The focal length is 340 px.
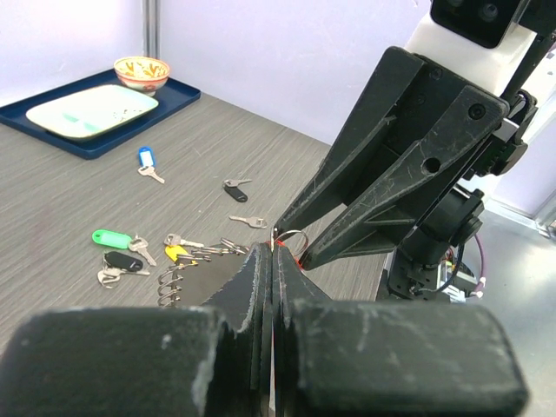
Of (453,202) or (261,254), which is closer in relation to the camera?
(261,254)

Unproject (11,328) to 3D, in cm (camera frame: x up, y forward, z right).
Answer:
(-11.9, 33.8, -26.7)

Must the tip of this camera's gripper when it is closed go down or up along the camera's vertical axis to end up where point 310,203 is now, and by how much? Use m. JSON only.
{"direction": "up", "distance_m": 0.022}

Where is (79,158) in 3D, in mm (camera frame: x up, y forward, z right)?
(85, 552, -325)

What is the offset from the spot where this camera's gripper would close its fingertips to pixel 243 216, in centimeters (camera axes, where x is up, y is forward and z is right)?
(0.8, 38.8, -5.2)

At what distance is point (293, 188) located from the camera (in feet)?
2.057

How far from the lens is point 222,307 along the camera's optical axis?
7.9 cm

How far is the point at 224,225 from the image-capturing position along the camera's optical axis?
1.688 feet

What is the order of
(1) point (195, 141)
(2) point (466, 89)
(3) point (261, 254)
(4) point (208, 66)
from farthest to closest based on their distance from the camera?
(4) point (208, 66)
(1) point (195, 141)
(2) point (466, 89)
(3) point (261, 254)

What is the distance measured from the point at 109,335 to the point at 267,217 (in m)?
0.516

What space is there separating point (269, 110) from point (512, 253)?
599 millimetres

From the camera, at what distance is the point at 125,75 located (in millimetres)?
698

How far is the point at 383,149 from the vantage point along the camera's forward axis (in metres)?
0.198

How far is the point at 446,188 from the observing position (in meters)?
0.191

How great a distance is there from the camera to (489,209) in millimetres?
724

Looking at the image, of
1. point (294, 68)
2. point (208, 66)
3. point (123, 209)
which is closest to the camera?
point (123, 209)

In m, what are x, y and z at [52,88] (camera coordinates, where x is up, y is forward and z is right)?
(0.250, 0.688, -0.462)

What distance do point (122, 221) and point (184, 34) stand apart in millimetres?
574

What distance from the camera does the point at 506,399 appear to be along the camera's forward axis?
1.15 inches

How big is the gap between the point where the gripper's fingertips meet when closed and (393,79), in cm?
11.2

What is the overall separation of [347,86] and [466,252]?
0.417 meters

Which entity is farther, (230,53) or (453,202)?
(230,53)

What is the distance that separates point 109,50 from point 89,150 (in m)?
0.367

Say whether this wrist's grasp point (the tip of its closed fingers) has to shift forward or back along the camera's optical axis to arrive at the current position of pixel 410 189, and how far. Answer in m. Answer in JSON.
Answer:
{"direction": "forward", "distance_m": 0.020}

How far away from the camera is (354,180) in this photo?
20.5 centimetres

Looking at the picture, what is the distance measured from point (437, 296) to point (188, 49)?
781 millimetres

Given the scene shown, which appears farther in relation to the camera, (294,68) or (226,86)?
(226,86)
